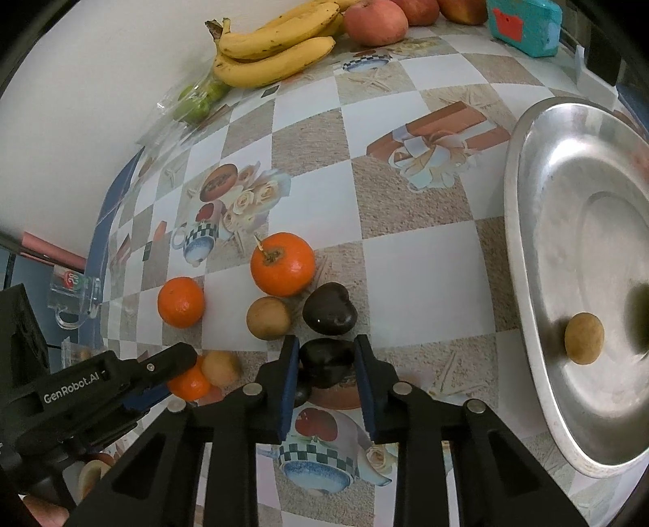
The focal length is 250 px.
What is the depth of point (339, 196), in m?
0.15
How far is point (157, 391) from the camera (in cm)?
13.6
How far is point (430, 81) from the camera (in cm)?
14.2
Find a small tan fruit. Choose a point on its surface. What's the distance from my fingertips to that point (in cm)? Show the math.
Where the fingertips would meet: pixel (325, 347), depth ≈ 12.9 cm
Small tan fruit: pixel (269, 317), depth ≈ 13.2 cm
Forward = object depth - fingertip depth = 13.2 - 12.9 = 0.3 cm
Right of the fingertips ≈ -3.0 cm
Down from the fingertips ≈ -1.6 cm
Straight-line distance = sqrt(forward^2 + right^2 + down^2) = sqrt(0.3^2 + (-3.0)^2 + (-1.6)^2) = 3.4 cm
